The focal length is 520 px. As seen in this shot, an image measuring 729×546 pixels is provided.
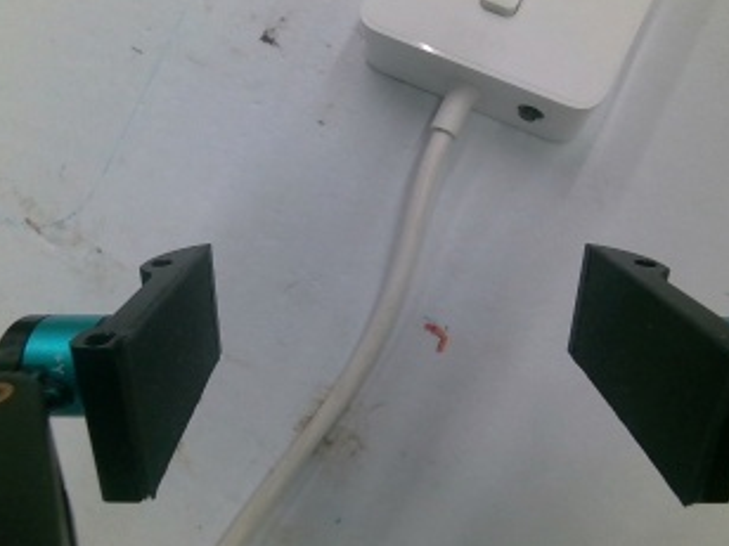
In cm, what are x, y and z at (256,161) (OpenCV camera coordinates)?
(-4.3, -4.4, 20.2)

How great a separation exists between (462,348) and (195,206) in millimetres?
117

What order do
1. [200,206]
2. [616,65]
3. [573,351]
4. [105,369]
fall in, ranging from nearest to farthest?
[105,369], [573,351], [616,65], [200,206]

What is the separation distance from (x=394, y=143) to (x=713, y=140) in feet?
0.368

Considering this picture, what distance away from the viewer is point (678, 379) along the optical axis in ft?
0.262

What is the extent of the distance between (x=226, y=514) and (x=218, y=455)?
0.86 inches

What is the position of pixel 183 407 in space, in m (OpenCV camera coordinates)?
(-0.032, 0.024, 0.090)

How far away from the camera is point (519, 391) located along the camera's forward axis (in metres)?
0.182

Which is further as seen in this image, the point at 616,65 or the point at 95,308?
the point at 95,308

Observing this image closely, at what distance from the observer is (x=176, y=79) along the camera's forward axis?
20.9cm

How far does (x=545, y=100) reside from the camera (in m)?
0.164

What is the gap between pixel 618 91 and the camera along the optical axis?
0.616 feet

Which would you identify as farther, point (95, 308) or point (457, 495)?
point (95, 308)

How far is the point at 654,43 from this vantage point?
188 millimetres

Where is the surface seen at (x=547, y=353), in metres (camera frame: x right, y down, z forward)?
(0.064, 0.028, 0.182)

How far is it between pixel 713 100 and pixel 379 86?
4.69 inches

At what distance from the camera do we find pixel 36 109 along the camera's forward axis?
21.6cm

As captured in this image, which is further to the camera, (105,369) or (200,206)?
(200,206)

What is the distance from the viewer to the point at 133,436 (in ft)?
0.241

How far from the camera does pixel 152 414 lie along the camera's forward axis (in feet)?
0.255

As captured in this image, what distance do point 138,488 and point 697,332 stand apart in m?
0.086

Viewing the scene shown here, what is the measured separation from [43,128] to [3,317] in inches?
3.22

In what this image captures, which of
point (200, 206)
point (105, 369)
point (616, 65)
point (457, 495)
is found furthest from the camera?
point (200, 206)
